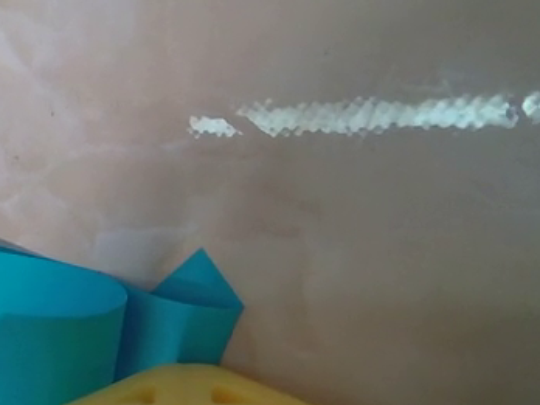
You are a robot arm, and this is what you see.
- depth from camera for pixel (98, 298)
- 10 cm, roughly.
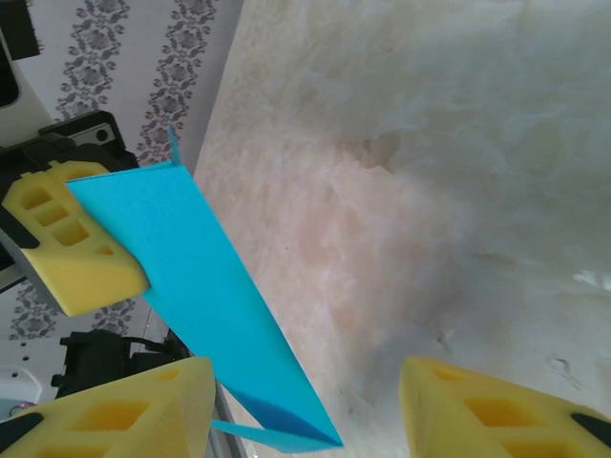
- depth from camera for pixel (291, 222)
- 34 cm, roughly.
